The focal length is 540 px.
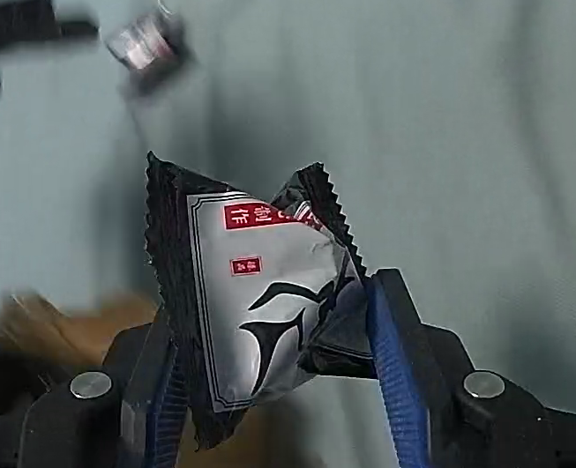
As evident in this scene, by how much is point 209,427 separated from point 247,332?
20 millimetres

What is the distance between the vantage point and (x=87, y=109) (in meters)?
0.43

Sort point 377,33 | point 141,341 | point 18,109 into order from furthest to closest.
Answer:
point 18,109 > point 377,33 > point 141,341

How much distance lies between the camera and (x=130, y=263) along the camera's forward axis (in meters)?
0.35

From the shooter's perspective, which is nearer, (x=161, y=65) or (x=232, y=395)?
(x=232, y=395)

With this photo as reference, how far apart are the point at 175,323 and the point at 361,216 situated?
0.19m

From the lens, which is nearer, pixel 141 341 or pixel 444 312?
pixel 141 341

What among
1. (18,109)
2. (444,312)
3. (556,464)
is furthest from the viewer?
(18,109)

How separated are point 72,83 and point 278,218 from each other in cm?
42.2

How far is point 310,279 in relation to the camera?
112 mm

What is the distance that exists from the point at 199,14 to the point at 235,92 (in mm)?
94

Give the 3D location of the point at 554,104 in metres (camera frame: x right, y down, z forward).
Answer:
(0.130, -0.059, 0.238)

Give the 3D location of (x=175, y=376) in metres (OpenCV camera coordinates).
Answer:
(-0.020, 0.026, 0.094)

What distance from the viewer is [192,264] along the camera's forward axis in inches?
4.30

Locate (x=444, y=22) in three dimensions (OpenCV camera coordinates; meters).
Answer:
(0.089, -0.117, 0.282)

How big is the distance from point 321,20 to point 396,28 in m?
0.06

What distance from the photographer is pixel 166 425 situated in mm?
87

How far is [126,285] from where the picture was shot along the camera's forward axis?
0.35 meters

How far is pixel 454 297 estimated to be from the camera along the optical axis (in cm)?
24.3

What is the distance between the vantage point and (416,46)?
28.8 centimetres

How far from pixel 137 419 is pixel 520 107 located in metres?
0.23

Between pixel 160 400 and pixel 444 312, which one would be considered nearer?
pixel 160 400

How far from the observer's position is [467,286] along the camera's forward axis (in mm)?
241
